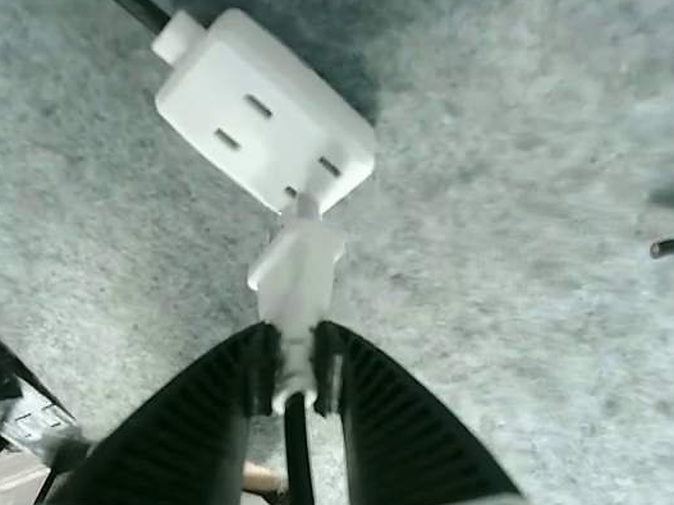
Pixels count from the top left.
dist pixel 218,366 to the white outlet at 265,118 (cm): 5.7
closer to viewer the white outlet at 265,118 vs pixel 255,382: pixel 255,382
estimated depth of the white plug at 294,271 (cm): 12.5
farthest of pixel 136,63 and pixel 221,390: pixel 136,63
pixel 218,366 compared to pixel 328,458, nearer: pixel 218,366
